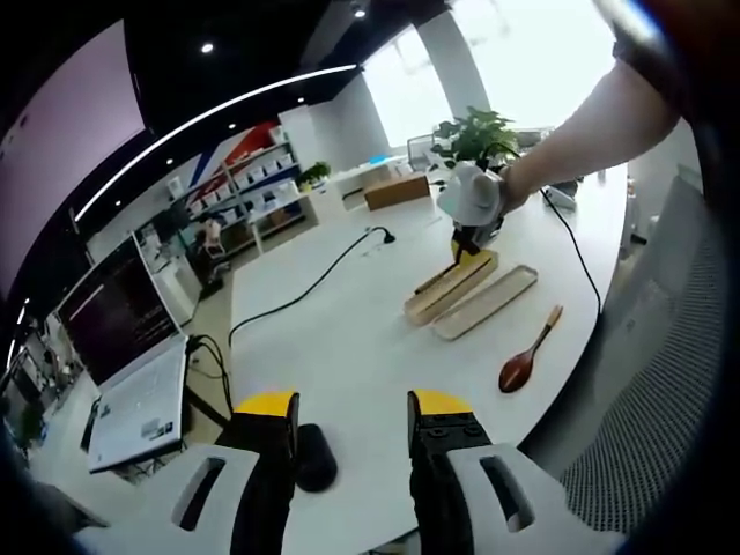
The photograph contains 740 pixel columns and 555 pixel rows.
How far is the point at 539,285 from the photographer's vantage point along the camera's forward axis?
0.37 meters

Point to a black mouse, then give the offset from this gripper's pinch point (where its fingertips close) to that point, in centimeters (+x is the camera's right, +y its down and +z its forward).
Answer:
[311,458], offset (-6.1, 16.2, 10.8)

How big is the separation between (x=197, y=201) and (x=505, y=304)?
5772mm

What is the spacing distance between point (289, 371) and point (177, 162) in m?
5.87

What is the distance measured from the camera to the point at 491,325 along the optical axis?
345mm

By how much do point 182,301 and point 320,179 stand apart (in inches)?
106.35

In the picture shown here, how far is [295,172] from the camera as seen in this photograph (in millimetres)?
4717

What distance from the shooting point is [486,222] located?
0.27m

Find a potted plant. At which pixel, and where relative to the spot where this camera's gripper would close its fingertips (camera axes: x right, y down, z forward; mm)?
(474, 140), offset (495, -677, 755)

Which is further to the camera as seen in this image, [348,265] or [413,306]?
[348,265]

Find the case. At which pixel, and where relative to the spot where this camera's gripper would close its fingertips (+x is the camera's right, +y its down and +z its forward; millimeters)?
(449,289), offset (164, -34, 322)

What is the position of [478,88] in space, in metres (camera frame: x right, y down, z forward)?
(1.320, -2.229, 1.936)

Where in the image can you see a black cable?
[306,289]

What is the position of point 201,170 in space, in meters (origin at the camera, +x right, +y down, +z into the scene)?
(-3.535, -2.401, 4.057)

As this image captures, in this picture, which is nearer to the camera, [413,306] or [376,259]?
[413,306]

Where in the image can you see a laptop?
[127,347]

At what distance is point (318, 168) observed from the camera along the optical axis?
315.2 centimetres

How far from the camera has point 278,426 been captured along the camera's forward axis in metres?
0.07

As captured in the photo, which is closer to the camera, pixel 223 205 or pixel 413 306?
pixel 413 306

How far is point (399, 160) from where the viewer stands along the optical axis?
2814 mm

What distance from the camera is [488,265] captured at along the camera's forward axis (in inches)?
17.82

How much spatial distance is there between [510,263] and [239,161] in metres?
5.44
